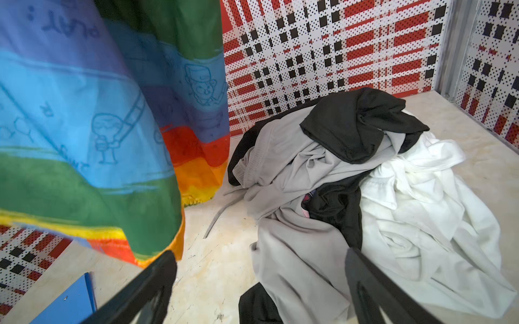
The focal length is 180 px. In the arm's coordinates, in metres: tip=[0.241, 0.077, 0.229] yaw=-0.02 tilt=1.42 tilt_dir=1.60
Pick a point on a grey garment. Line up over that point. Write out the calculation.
Grey garment: pixel (300, 249)
Going straight down, the gripper lands: below the picture
Error right in the picture ≈ 0.002 m
Error up in the picture ≈ 0.089 m
Picture right, in the arm's axes = (cos(yaw), sin(yaw)) = (cos(-0.02), sin(-0.02)) = (1.000, -0.020)
Picture up, in the arm's axes = (-sin(yaw), cos(yaw)) = (0.020, 1.000)
Move = error right × picture right + error up × picture up = 0.002 × (1.000, -0.020) + 0.089 × (0.020, 1.000) = (0.004, 0.089) m
Goal = tip + move = (0.241, 0.077) + (0.004, 0.089) = (0.245, 0.166) m
Distance to move = √(0.004² + 0.089²) = 0.089 m
Lined up before moving (within 0.02 m)? 0.089 ≥ 0.02, so no
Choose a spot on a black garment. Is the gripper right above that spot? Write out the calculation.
Black garment: pixel (345, 122)
Going straight down, the gripper lands: below the picture
Error right in the picture ≈ 0.119 m
Error up in the picture ≈ 0.222 m
Picture right, in the arm's axes = (cos(yaw), sin(yaw)) = (cos(-0.02), sin(-0.02)) = (1.000, -0.020)
Picture up, in the arm's axes = (-sin(yaw), cos(yaw)) = (0.020, 1.000)
Move = error right × picture right + error up × picture up = 0.119 × (1.000, -0.020) + 0.222 × (0.020, 1.000) = (0.123, 0.220) m
Goal = tip + move = (0.241, 0.077) + (0.123, 0.220) = (0.364, 0.297) m
Distance to move = √(0.123² + 0.220²) = 0.252 m
Lined up (within 0.02 m)? 0.252 ≥ 0.02, so no
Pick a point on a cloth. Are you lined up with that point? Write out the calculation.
Cloth: pixel (431, 230)
Going straight down, the gripper lands: below the picture
Error right in the picture ≈ 0.171 m
Error up in the picture ≈ 0.088 m
Picture right, in the arm's axes = (cos(yaw), sin(yaw)) = (cos(-0.02), sin(-0.02)) = (1.000, -0.020)
Picture up, in the arm's axes = (-sin(yaw), cos(yaw)) = (0.020, 1.000)
Move = error right × picture right + error up × picture up = 0.171 × (1.000, -0.020) + 0.088 × (0.020, 1.000) = (0.173, 0.085) m
Goal = tip + move = (0.241, 0.077) + (0.173, 0.085) = (0.414, 0.162) m
Distance to move = √(0.173² + 0.085²) = 0.193 m
Lined up (within 0.02 m)? 0.193 ≥ 0.02, so no
